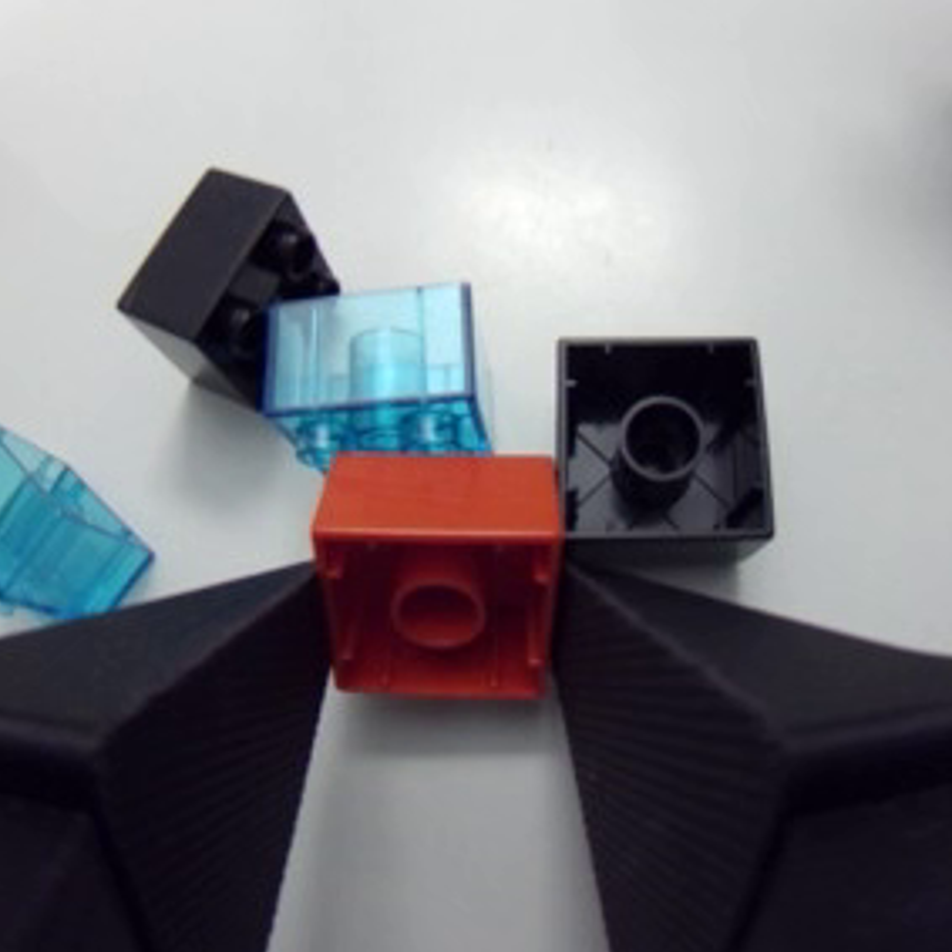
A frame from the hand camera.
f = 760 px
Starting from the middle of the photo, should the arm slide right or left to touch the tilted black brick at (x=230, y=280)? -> Left.
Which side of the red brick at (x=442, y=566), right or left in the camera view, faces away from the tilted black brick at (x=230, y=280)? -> Right.
